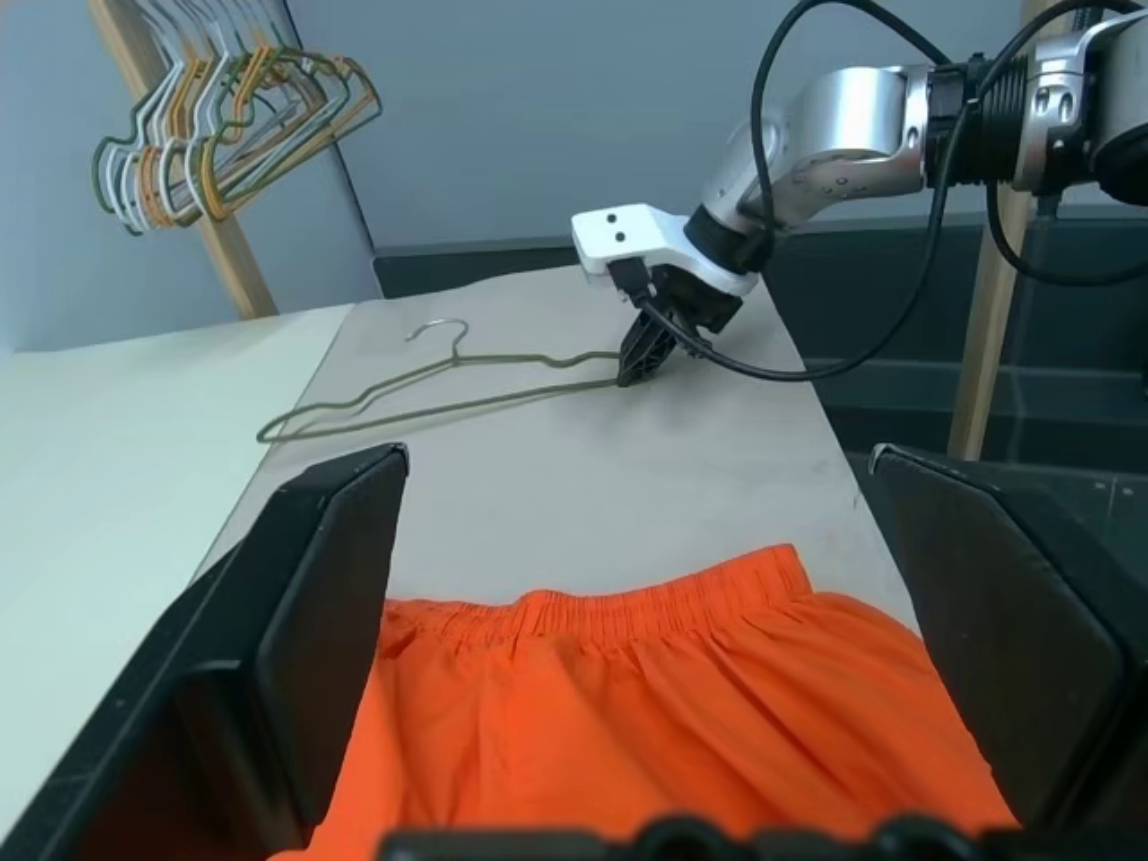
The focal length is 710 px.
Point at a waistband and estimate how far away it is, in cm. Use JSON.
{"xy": [766, 578], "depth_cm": 30.7}
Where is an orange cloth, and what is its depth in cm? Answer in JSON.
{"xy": [727, 695], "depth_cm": 27.5}
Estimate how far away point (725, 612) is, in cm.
30.4
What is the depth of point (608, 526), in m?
0.391
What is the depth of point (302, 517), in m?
0.075
